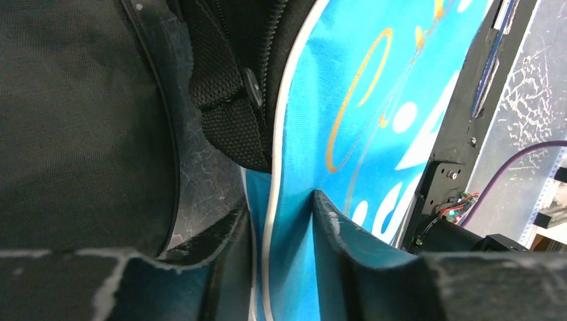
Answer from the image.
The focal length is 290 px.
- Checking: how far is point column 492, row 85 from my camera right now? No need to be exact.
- 35cm.
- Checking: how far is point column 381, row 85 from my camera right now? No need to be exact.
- 15cm.
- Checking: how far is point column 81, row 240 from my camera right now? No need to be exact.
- 13cm.
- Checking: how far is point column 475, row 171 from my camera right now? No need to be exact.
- 40cm.
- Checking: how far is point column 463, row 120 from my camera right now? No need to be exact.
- 34cm.
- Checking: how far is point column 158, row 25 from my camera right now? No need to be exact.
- 15cm.
